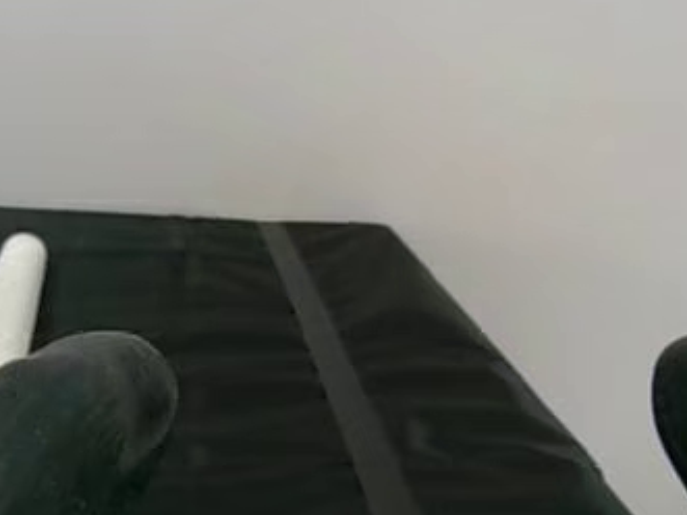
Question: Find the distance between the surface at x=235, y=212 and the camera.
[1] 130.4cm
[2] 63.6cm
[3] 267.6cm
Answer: 2

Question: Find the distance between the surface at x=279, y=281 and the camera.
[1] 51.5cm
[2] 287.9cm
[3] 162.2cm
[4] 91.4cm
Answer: 1

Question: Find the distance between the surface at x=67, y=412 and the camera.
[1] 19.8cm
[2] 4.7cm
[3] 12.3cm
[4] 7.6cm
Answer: 4

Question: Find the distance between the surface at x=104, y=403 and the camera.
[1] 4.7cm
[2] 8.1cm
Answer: 2

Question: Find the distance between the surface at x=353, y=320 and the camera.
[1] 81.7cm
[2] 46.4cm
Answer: 2

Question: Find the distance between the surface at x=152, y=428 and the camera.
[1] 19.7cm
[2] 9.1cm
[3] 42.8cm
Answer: 2

